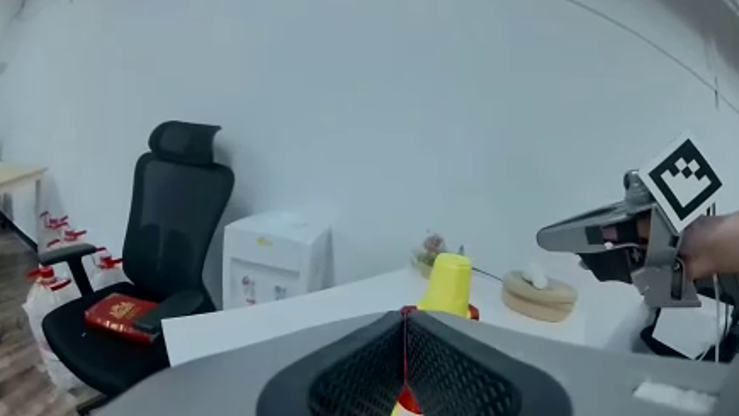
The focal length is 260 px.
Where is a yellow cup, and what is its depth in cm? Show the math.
Location: (451, 275)
Opposite edges: (428, 280), (470, 287)
Span in the image = √((470 − 428)² + (287 − 280)²) = 43 px
Actual span ≈ 5.8 cm
Distance from the camera = focal length × actual span / span in the image = 260 × 5.8 / 43 = 35.1 cm
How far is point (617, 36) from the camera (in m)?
1.118
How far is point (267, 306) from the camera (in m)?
0.500
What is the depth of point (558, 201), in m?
1.119
